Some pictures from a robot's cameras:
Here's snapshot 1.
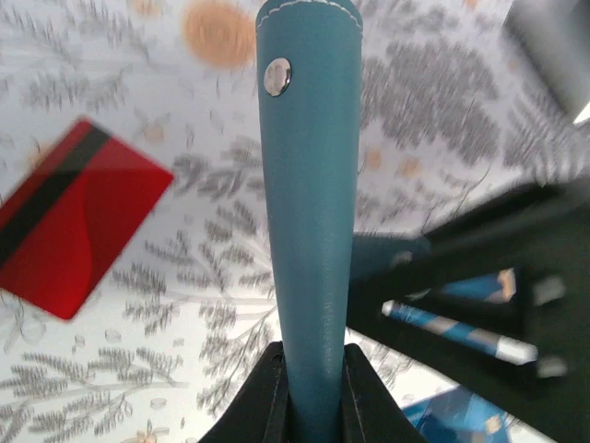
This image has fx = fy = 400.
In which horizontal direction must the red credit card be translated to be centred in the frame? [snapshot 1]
right
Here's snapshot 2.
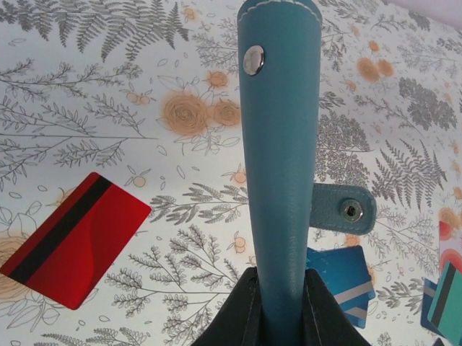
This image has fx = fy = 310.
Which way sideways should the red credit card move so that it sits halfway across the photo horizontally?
right
